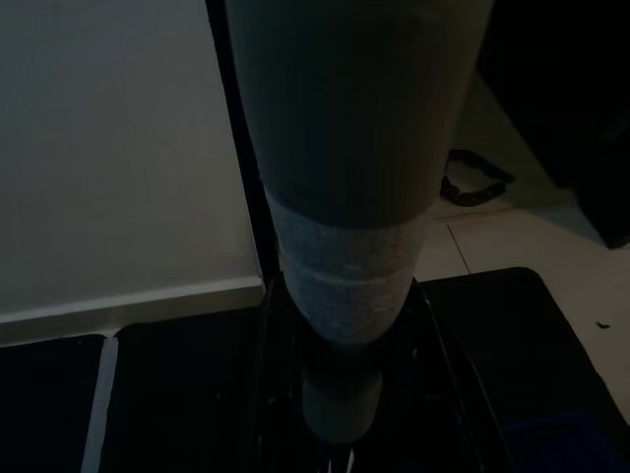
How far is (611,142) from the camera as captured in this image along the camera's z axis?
86.1 cm

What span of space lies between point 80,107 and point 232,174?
19.0cm

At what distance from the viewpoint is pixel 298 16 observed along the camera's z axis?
0.160 ft

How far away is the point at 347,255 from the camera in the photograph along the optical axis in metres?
0.06

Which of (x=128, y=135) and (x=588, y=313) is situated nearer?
(x=128, y=135)

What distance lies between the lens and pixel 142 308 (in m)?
0.78

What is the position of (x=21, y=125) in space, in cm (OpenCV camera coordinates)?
(-32.2, -11.8, 43.0)

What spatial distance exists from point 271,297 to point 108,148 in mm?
479

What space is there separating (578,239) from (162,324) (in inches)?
37.53

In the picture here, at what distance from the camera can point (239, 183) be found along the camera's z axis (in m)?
0.56

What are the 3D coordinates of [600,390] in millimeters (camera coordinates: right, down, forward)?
(541, 299, 762)

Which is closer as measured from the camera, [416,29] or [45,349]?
[416,29]

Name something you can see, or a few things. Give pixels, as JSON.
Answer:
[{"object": "handle", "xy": [345, 196]}]

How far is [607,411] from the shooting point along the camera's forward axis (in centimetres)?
74.3

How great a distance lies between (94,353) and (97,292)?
14.5 cm

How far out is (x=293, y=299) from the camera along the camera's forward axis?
7.2 cm

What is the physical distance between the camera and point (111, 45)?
0.38 m
